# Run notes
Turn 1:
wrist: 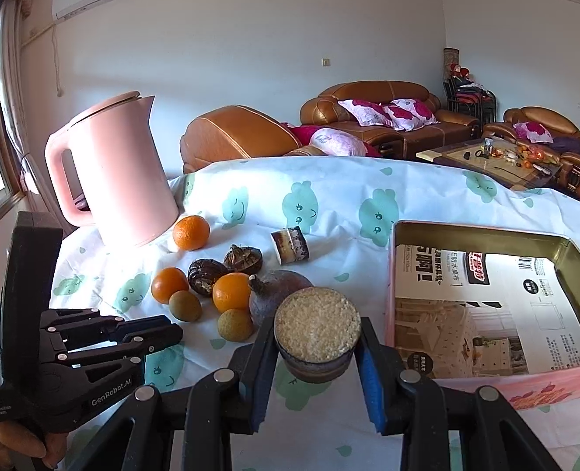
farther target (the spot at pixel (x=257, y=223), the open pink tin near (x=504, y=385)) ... the spot at pixel (x=257, y=223)
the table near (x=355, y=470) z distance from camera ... 101 millimeters
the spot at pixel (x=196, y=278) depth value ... 228 millimeters
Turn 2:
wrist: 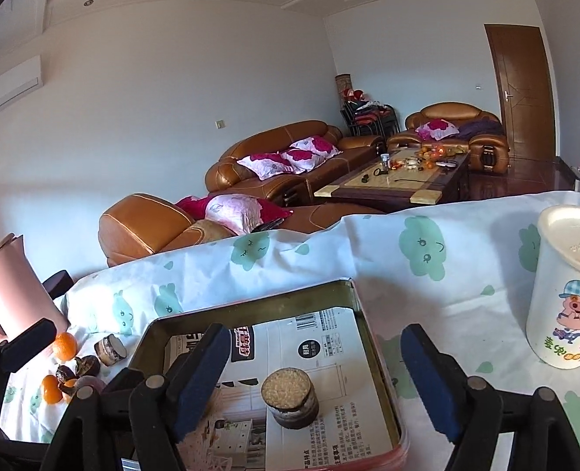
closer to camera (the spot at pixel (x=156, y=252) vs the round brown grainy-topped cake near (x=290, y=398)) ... the round brown grainy-topped cake near (x=290, y=398)
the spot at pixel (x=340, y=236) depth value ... 256 millimeters
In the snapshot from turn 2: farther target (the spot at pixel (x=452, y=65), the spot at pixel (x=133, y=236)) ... the spot at pixel (x=452, y=65)
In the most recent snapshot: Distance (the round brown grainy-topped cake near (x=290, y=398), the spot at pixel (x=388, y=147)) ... 3545 millimeters
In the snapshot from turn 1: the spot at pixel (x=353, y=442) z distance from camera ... 116 millimeters
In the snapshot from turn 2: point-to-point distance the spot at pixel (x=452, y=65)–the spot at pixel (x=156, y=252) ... 4244 millimeters
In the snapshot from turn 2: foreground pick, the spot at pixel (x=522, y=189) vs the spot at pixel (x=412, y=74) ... the spot at pixel (x=522, y=189)
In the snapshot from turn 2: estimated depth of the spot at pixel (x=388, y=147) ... 3203 millimeters
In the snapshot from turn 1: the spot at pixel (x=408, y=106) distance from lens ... 2467 millimeters
